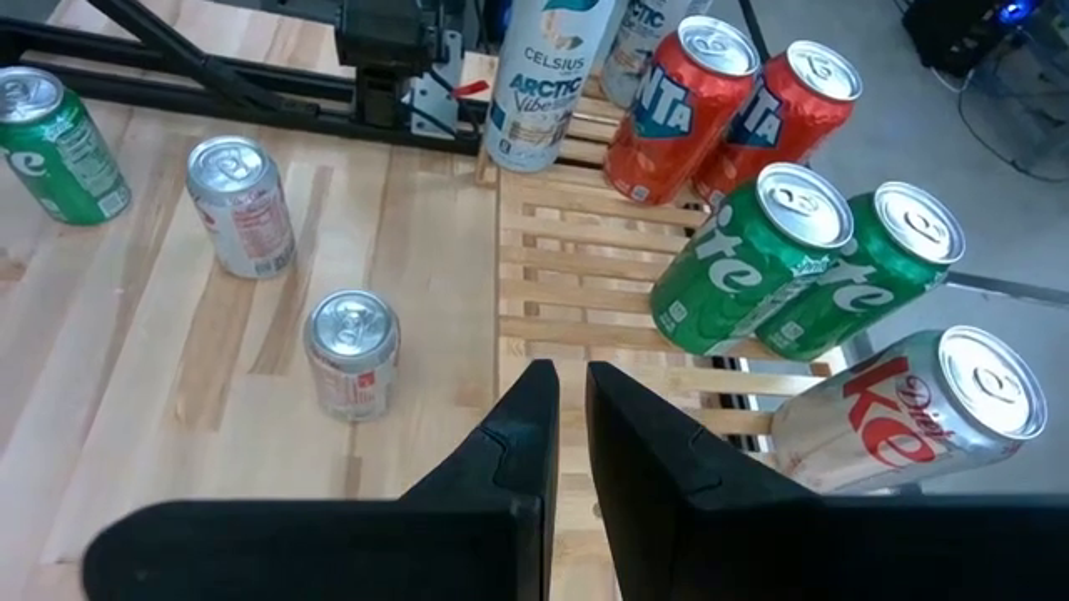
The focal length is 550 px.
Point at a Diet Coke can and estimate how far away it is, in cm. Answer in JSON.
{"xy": [929, 411], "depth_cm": 23.9}
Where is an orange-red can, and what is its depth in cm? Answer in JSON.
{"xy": [799, 106], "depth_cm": 33.9}
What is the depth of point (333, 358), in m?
0.352
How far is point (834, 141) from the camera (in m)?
2.294
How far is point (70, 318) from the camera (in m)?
0.435
